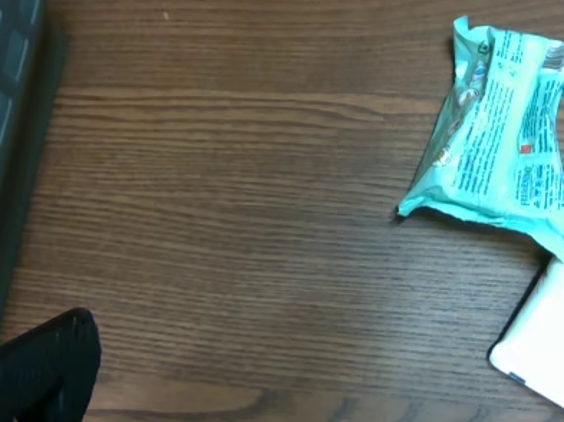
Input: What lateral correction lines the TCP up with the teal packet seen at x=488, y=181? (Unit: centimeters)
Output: Roughly 7.0 centimetres right.
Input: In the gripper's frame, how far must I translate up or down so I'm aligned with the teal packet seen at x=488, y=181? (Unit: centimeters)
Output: Move the gripper 2.8 centimetres down.
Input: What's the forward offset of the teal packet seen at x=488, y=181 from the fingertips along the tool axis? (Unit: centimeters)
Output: Approx. 12.4 centimetres.
